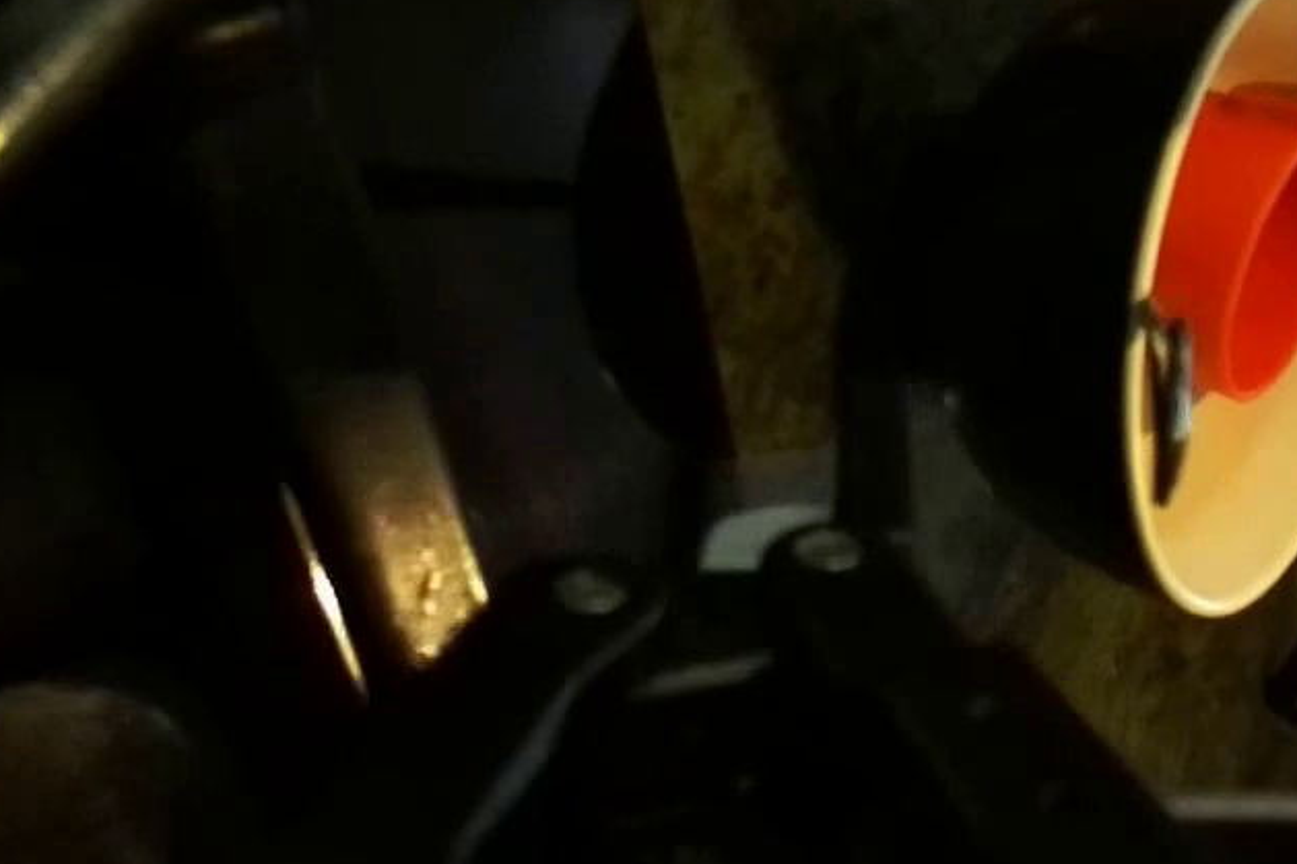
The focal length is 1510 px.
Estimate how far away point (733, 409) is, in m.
0.244
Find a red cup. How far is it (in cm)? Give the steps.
Location: (1250, 252)
Endpoints: (1221, 391), (1285, 89)
Apparent size = sqrt((1285 - 1221)**2 + (391 - 89)**2) = 309 px
Real size ~ 5.2 cm
Distance = focal length * real size / apparent size = 1510 * 5.2 / 309 = 25.4 cm
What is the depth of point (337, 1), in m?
0.175
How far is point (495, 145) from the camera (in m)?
0.196
